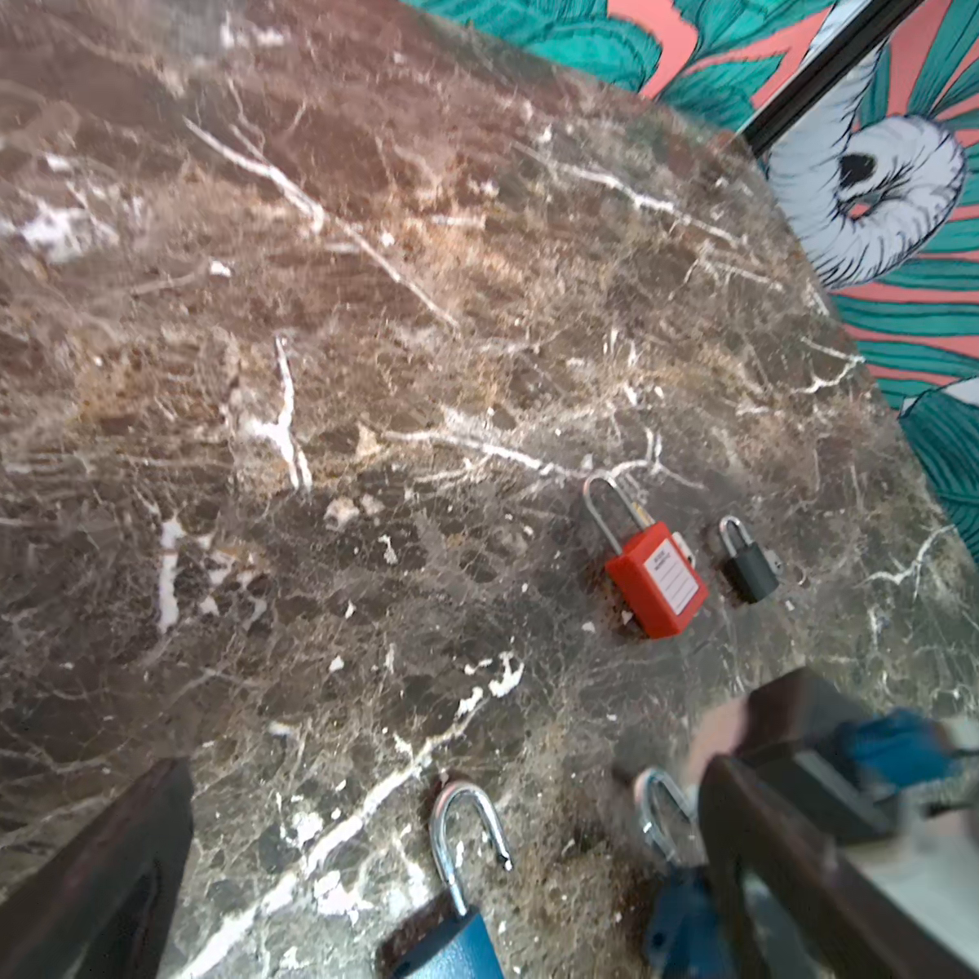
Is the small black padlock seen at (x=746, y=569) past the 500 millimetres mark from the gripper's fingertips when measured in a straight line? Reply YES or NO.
NO
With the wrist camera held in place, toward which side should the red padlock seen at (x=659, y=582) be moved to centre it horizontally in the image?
left
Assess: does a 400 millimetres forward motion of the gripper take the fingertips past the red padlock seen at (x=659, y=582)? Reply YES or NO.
YES
